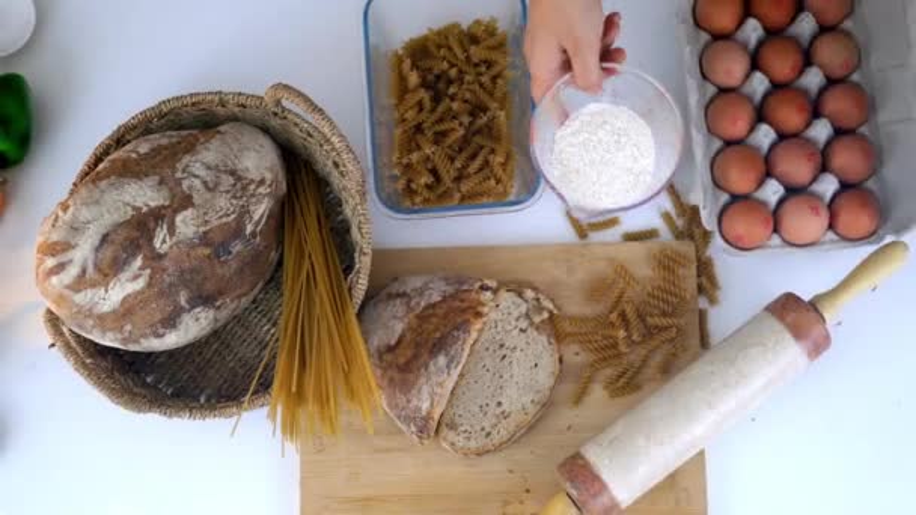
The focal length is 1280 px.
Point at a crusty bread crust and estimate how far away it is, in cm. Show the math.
Pixel: (166, 238)
Edges: (58, 313), (280, 157)
Size in pixels = sqrt((280 - 58)^2 + (313 - 157)^2) = 271 px
Real size: about 20.8 cm
Distance = focal length * real size / size in pixels = 1280 * 20.8 / 271 = 98.2 cm
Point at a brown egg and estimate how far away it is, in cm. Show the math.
Pixel: (794, 163)
Edges: (767, 160), (821, 164)
Size in pixels = sqrt((821 - 767)^2 + (164 - 160)^2) = 54 px
Real size: about 4.5 cm
Distance = focal length * real size / size in pixels = 1280 * 4.5 / 54 = 106.7 cm
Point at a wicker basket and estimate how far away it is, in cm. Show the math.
Pixel: (252, 329)
Edges: (152, 410), (309, 100)
Size in pixels = sqrt((309 - 152)^2 + (410 - 100)^2) = 347 px
Real size: about 28.7 cm
Distance = focal length * real size / size in pixels = 1280 * 28.7 / 347 = 105.9 cm
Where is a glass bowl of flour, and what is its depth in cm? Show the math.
Pixel: (607, 142)
Edges: (541, 172), (678, 112)
Size in pixels = sqrt((678 - 541)^2 + (172 - 112)^2) = 150 px
Real size: about 12.5 cm
Distance = focal length * real size / size in pixels = 1280 * 12.5 / 150 = 106.7 cm
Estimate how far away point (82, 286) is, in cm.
95.3
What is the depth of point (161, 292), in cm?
97.6
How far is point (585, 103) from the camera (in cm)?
108.5
